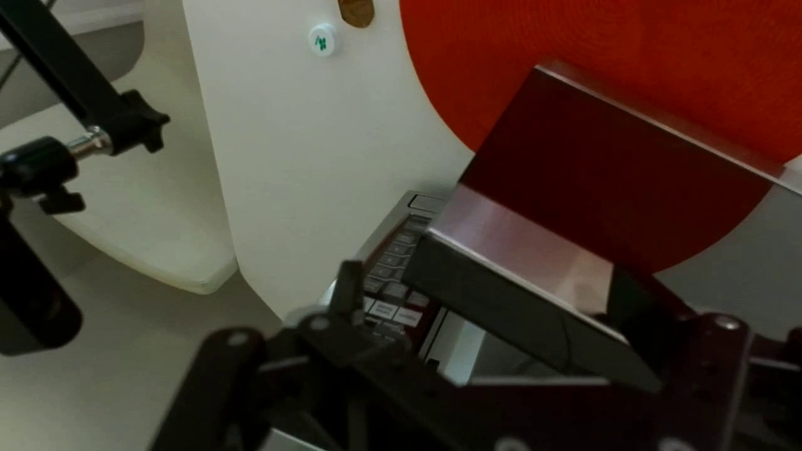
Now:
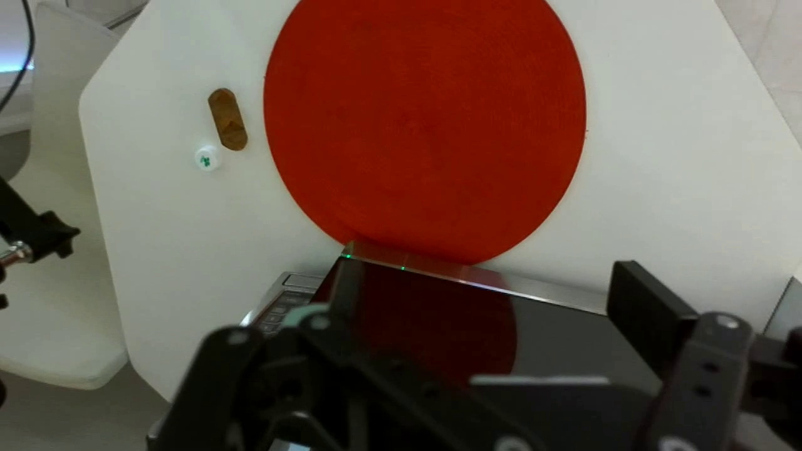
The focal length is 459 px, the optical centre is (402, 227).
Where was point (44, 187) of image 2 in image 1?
[160, 80]
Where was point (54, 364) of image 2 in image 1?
[169, 264]
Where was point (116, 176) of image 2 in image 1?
[222, 61]
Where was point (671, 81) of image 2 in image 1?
out of view
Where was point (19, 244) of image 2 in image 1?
[96, 130]
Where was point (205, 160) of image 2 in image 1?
[321, 42]
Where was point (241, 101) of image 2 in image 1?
out of view
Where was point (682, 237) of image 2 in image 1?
out of view
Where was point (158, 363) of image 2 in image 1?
[268, 278]
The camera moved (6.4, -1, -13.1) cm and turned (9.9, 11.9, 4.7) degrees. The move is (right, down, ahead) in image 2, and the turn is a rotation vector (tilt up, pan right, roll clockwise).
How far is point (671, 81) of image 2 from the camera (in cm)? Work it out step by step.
Match in image 1: out of view, so can't triangulate
Estimated depth ≈ 46.6 cm
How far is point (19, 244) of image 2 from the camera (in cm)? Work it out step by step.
Match in image 1: (96, 130)
Lens distortion: small
Corrected for the turn = (96, 130) rotated by (-9.9, -11.9, -4.7) degrees = (-64, 234)
Shift in x = -64 - 19 = -83 px
Pixels from centre = -64 - 402 = -466 px
Depth = (focal length · move right - pixels from centre · move ahead) / shift = (459 · 6.4 - (-466) · (-13.1)) / (-83) = (2937.6 - 6104.6) / (-83) = -3167 / (-83) = 38.2 cm
